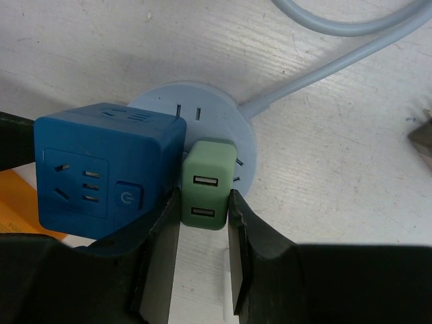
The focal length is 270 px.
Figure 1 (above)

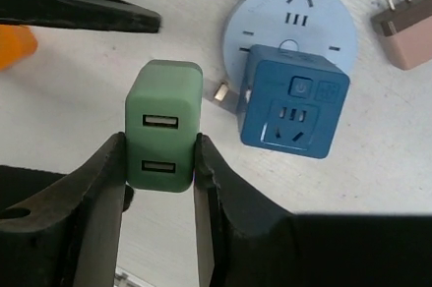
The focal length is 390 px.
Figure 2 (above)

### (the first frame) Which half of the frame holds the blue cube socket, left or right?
left

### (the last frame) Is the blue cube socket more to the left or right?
right

